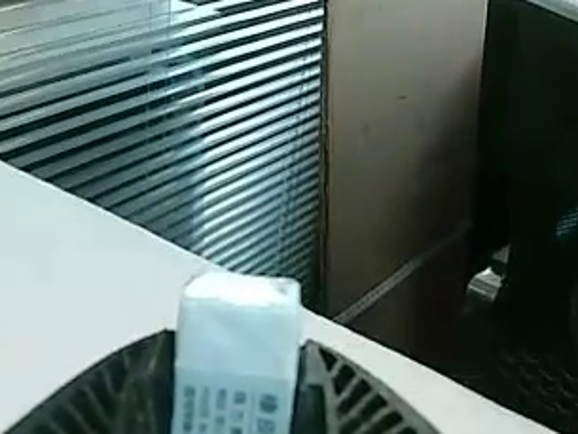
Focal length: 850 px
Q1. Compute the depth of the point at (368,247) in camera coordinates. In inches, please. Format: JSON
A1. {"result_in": 51.2}

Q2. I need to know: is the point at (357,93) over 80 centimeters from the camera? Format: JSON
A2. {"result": true}

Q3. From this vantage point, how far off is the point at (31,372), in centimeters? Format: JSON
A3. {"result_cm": 45.2}

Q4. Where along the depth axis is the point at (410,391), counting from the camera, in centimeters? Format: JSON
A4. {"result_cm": 47.0}

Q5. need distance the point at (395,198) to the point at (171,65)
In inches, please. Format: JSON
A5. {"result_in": 19.6}

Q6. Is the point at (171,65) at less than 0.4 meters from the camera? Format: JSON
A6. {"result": false}

